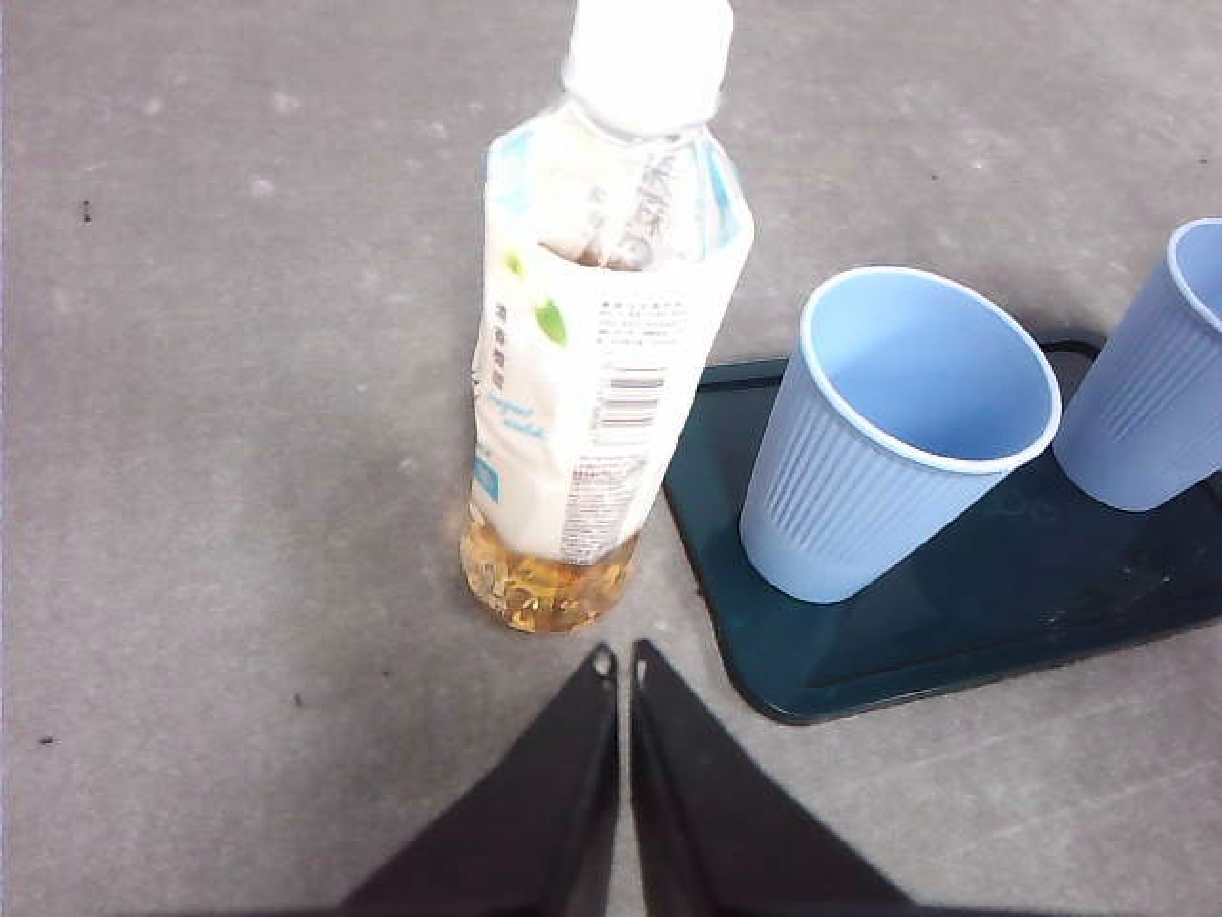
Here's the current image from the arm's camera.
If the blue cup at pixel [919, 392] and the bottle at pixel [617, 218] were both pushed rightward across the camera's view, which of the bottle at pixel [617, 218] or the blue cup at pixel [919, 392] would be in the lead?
The blue cup.
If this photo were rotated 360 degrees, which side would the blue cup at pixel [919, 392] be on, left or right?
Right.
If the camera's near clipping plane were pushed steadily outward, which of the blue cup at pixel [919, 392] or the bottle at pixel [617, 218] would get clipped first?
The bottle.
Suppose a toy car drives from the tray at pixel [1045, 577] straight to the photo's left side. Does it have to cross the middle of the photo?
Yes.
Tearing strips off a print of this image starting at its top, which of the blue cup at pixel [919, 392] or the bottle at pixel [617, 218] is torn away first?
The bottle.
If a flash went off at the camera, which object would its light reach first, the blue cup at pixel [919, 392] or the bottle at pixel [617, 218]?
The bottle.
